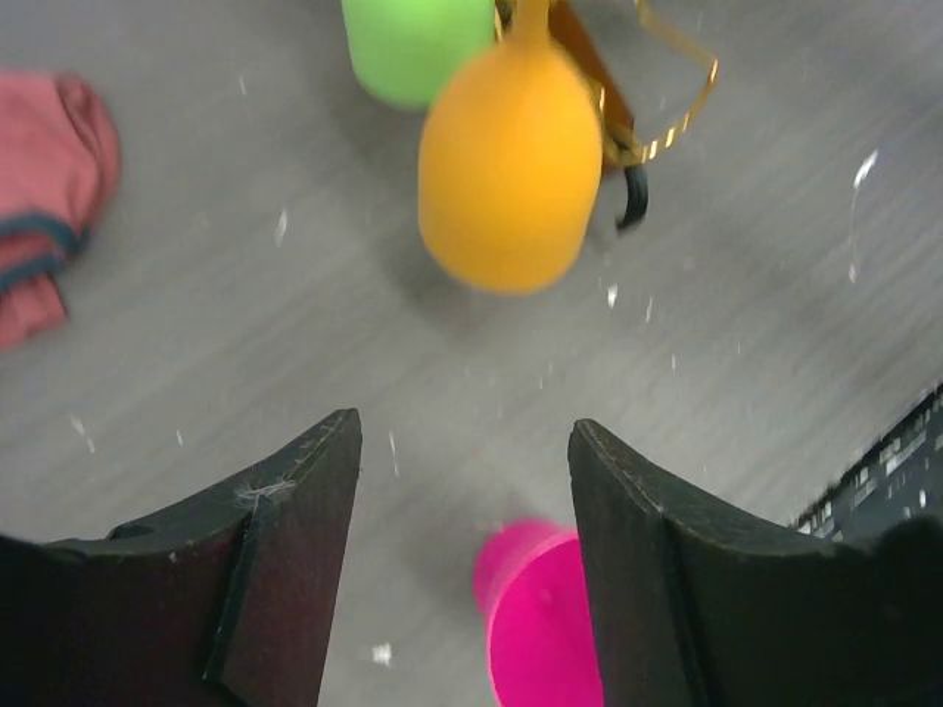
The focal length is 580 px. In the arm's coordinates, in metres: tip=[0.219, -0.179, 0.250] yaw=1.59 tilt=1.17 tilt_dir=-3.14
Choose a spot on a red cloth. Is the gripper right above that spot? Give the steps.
Red cloth: at (61, 153)
Where the gripper would land: (454, 486)
Gap right in the image ≈ -0.271 m
Gap up in the image ≈ 0.215 m
Image right, in the arm's axes = (cos(yaw), sin(yaw)) = (cos(1.59), sin(1.59)) = (-0.019, 1.000)
Image up, in the arm's axes = (-sin(yaw), cos(yaw)) = (-1.000, -0.019)
Move = gap right · image right + gap up · image up = -0.271 · (-0.019, 1.000) + 0.215 · (-1.000, -0.019) = (-0.210, -0.275) m
Goal = tip + move = (0.219, -0.179) + (-0.210, -0.275) = (0.009, -0.454) m
Distance to move = √((-0.210)² + (-0.275)²) = 0.346 m
Lined up (within 0.02 m)? 0.346 ≥ 0.02, so no
